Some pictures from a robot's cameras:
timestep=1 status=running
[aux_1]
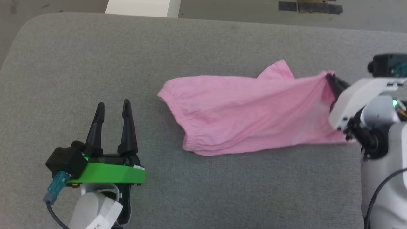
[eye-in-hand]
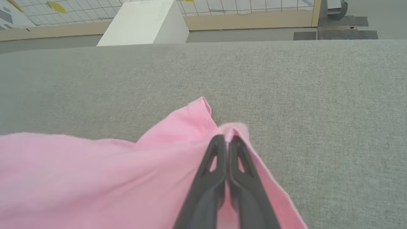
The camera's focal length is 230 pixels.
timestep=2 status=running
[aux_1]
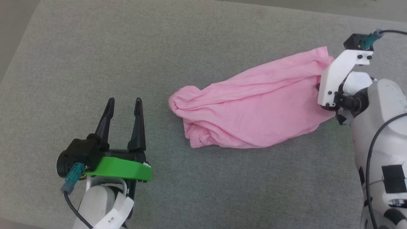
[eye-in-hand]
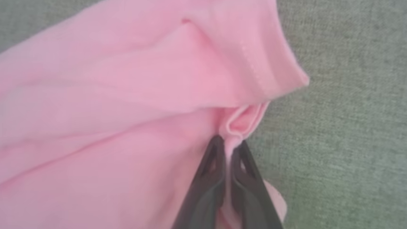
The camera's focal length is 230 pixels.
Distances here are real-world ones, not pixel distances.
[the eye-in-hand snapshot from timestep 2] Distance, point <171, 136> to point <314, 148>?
Approximately 60 millimetres.
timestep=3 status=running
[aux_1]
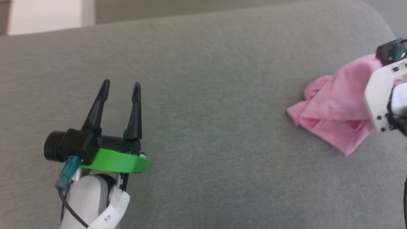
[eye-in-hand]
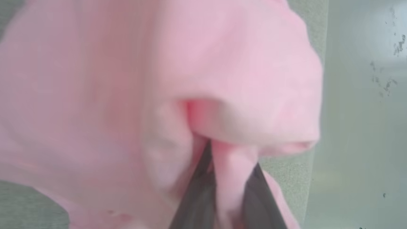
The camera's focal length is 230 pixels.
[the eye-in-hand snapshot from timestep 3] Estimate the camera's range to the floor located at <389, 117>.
Approximately 862 millimetres.
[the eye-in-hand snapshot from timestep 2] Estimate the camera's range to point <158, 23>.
Approximately 106 millimetres.
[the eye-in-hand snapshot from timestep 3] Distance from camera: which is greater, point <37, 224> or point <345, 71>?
Point <345, 71>.
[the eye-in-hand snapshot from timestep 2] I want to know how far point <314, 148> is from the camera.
Approximately 94 millimetres.
